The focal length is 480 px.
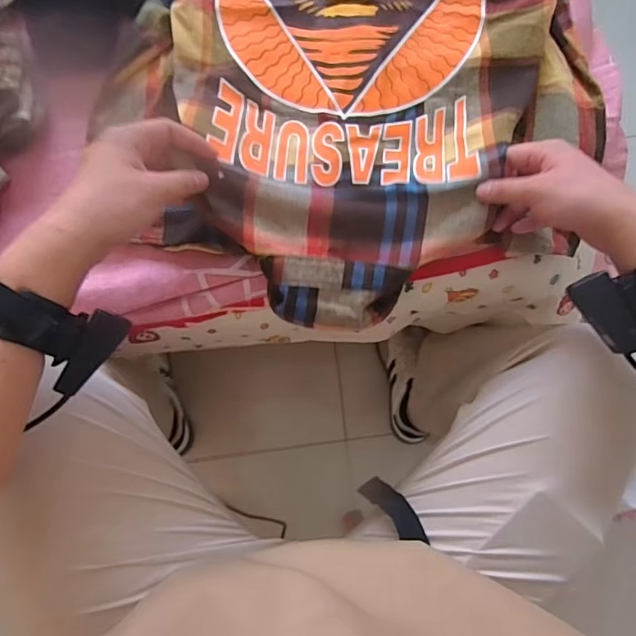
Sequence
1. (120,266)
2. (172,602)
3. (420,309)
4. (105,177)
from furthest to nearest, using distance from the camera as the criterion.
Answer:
1. (420,309)
2. (120,266)
3. (105,177)
4. (172,602)

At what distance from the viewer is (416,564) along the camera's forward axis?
0.382m

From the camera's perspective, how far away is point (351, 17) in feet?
1.672

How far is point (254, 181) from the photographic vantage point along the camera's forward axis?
1.504 feet

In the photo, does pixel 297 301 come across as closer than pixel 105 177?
No

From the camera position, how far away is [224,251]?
1.628 ft

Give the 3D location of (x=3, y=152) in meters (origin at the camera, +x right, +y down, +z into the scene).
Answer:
(-0.318, -0.169, 0.505)

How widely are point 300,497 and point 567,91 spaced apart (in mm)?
808

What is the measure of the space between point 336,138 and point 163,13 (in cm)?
24.2

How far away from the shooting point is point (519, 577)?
17.06 inches

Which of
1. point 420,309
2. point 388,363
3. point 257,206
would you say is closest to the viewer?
point 257,206

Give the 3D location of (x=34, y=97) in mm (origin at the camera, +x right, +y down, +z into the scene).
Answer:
(-294, -231, 515)

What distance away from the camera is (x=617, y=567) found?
1.027 meters

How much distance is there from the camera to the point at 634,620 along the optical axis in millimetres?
994

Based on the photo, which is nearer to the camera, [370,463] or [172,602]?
[172,602]

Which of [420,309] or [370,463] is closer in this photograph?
[420,309]

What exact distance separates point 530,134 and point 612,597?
1049mm

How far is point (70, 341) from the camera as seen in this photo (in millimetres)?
374

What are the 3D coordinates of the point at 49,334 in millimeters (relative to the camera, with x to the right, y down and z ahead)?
(-183, 11, 341)

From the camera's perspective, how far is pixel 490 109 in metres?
0.480

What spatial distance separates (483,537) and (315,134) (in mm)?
432

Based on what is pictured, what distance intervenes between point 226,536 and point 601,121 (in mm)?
612

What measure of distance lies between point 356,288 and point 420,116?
0.199 metres
